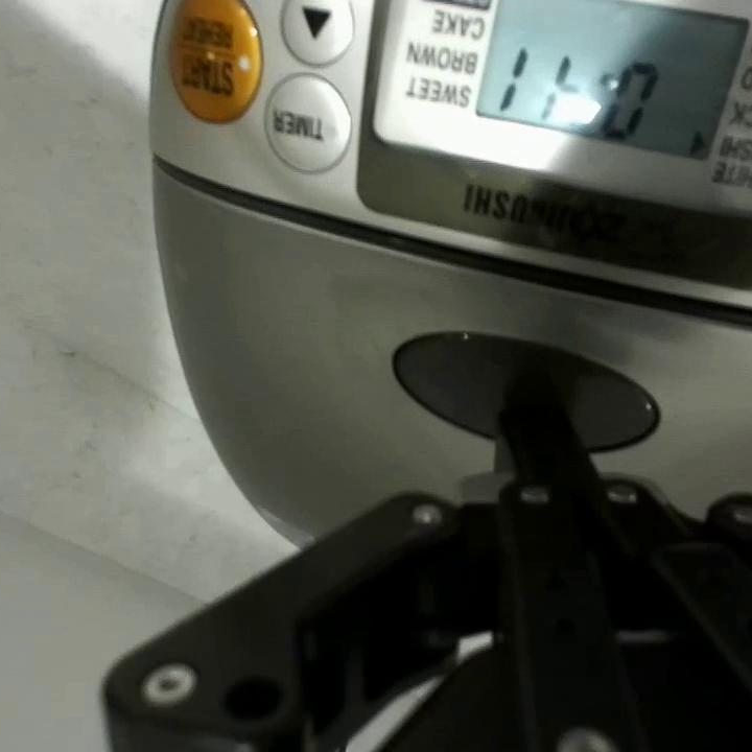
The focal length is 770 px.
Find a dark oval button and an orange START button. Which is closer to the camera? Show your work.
Dark oval button: at (449, 379), depth ≈ 17.6 cm
Orange START button: at (216, 59), depth ≈ 15.5 cm
Compare the depths: 15.5 < 17.6
Closer to the camera: orange START button
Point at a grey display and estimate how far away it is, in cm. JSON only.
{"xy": [609, 68], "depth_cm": 13.9}
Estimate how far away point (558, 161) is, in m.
0.146
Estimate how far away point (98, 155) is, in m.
0.458
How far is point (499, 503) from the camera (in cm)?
12.5
